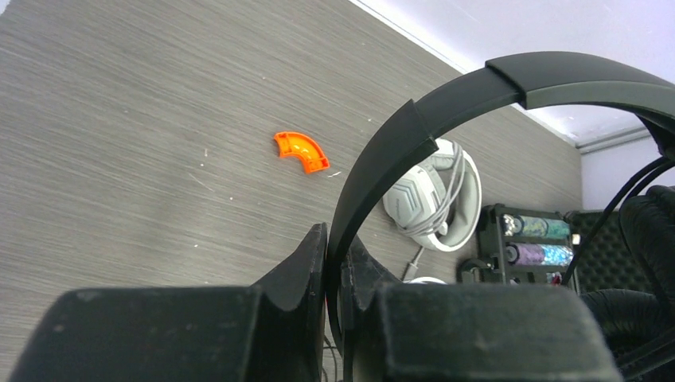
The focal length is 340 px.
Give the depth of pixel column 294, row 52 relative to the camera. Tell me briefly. From where the picture was taken, pixel column 294, row 52 is about 21.2 inches away.
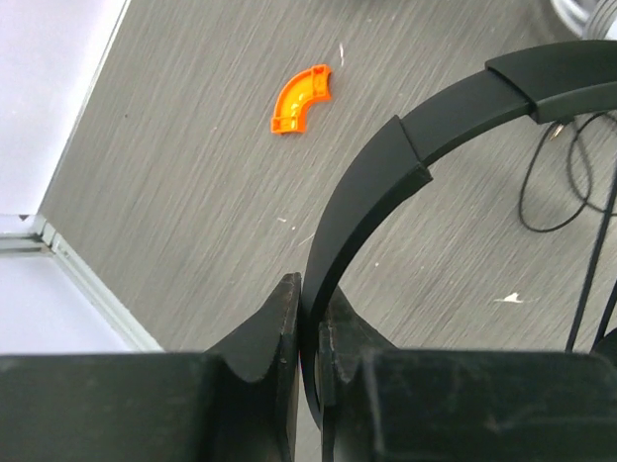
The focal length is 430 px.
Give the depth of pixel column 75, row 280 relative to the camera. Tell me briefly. From where the picture was taken, pixel column 75, row 280 is about 27.1 inches away.
